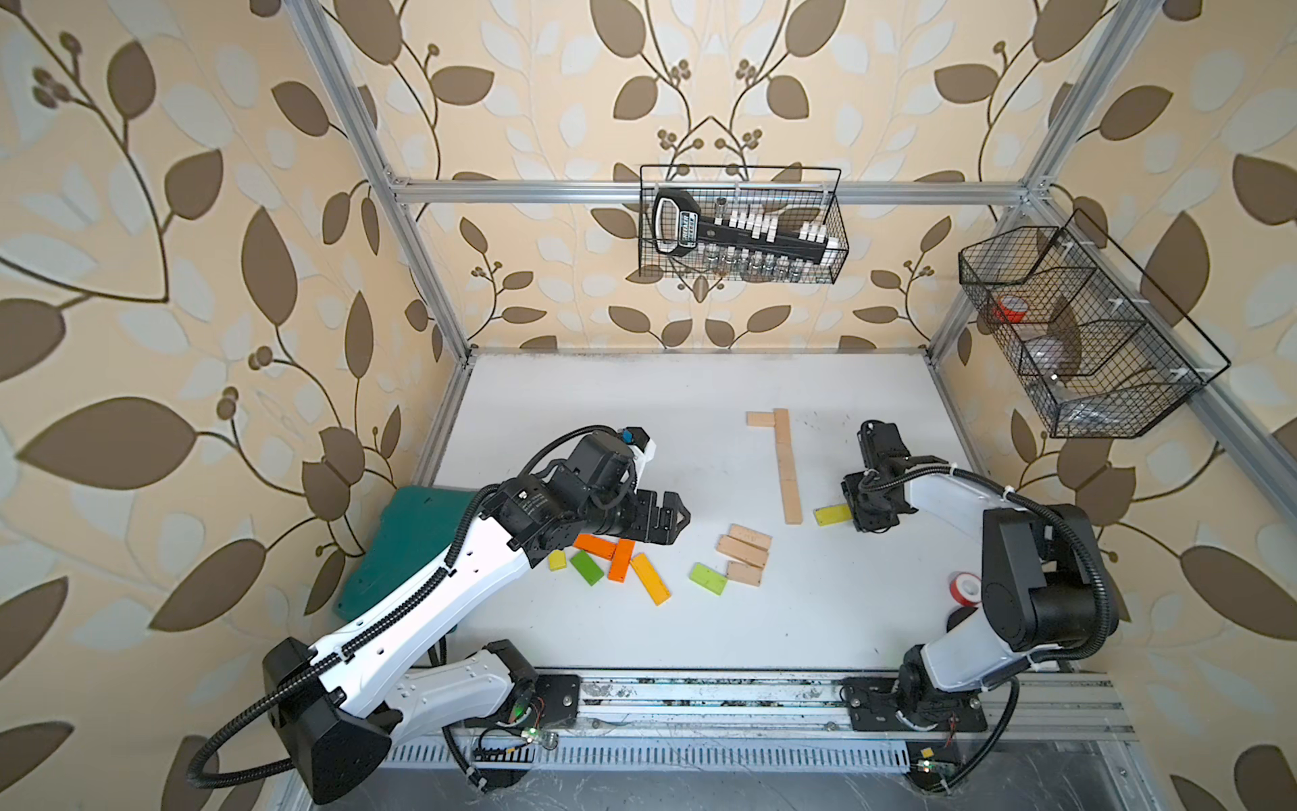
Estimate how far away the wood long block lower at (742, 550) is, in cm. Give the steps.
Actual size ≈ 9.2 cm
Edge pixels: (717, 542), (766, 558)
Size in pixels = √((766 − 717)² + (558 − 542)²) = 52 px
Focal length ≈ 500 px
Distance from the camera = focal length × actual size ÷ size in pixels = 500 × 9.2 ÷ 52 = 88.5 cm
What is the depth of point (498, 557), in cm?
46.8
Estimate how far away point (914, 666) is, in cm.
67.5
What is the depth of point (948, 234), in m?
1.02
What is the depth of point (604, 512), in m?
0.59
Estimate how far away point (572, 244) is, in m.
1.03
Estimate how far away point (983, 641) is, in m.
0.55
